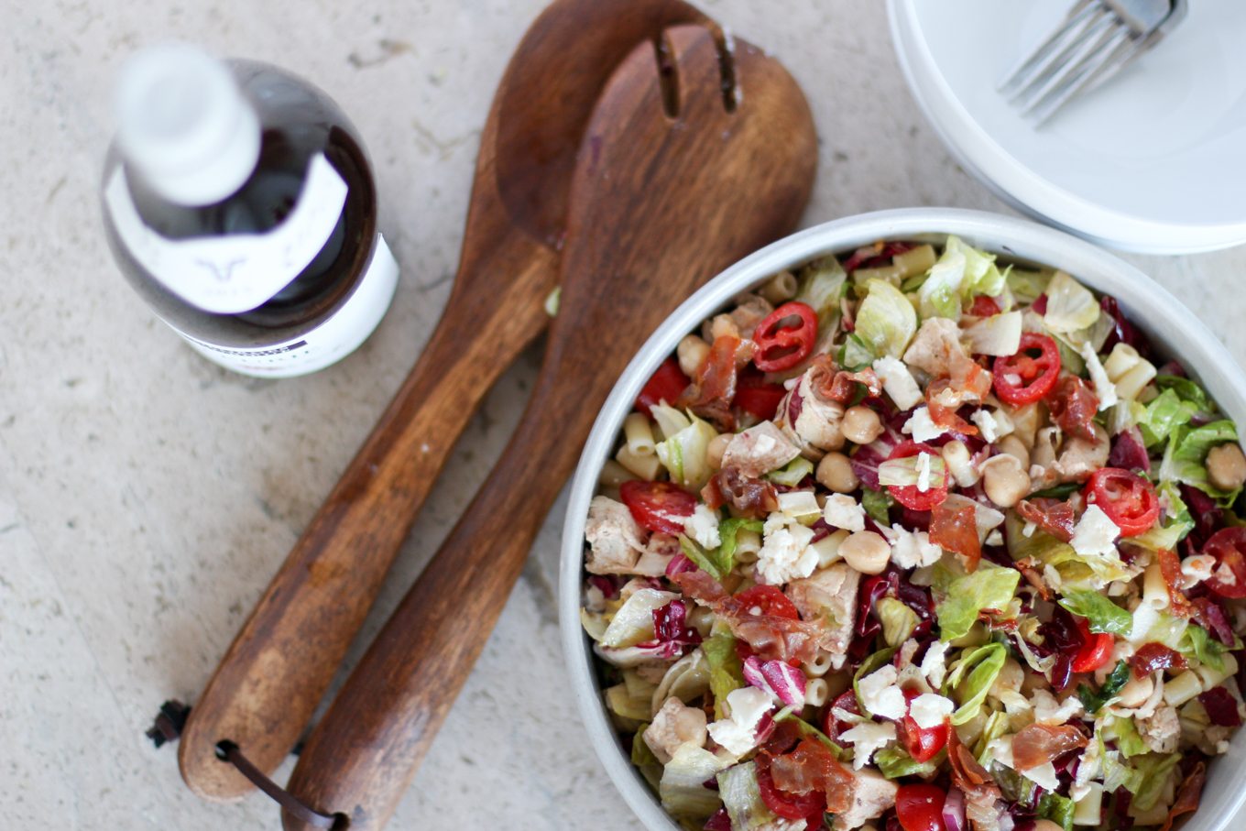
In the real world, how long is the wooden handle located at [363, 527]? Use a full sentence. The overall length of the wooden handle located at [363, 527] works out to 196 mm.
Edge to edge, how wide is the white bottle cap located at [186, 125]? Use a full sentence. From the image, the width of the white bottle cap located at [186, 125] is estimated at 30 mm.
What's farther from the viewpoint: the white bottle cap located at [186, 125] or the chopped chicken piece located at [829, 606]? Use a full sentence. In this photo, of the white bottle cap located at [186, 125] and the chopped chicken piece located at [829, 606], the more distant one is the chopped chicken piece.
